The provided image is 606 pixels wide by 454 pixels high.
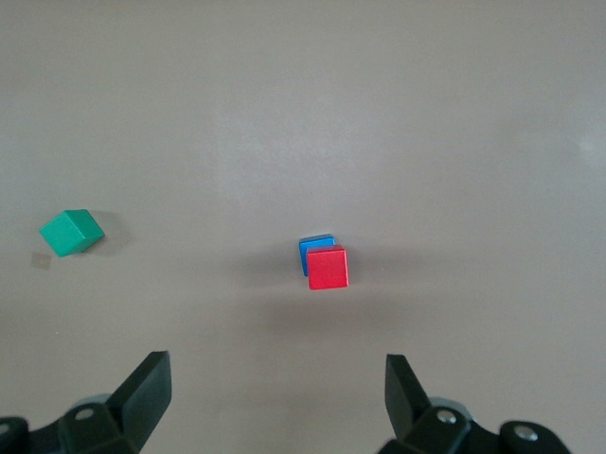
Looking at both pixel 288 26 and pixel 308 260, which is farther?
pixel 288 26

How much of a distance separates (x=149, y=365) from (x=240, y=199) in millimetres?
428

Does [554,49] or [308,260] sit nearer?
[308,260]

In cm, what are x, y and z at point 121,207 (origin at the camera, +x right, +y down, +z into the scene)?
(-27.9, -3.2, 55.3)

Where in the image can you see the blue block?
[307, 246]

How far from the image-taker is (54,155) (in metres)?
0.546

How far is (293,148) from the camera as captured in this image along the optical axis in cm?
54.4

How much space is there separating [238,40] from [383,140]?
257 millimetres

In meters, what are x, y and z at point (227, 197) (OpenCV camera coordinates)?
(-0.117, -0.047, 0.551)

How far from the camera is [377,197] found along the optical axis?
0.550m

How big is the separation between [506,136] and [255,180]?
37.9 cm

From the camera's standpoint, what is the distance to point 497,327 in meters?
0.567

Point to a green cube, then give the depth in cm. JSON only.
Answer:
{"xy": [71, 232], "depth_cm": 50.7}

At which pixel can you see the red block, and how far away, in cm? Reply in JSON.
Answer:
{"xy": [329, 268], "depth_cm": 45.7}

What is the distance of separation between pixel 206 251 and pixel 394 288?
292mm

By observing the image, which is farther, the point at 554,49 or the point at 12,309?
the point at 12,309

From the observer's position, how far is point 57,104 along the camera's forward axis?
539 millimetres

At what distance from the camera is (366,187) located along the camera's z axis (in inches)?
21.59

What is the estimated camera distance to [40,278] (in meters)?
0.564

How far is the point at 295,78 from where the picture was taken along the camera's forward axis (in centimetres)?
53.5
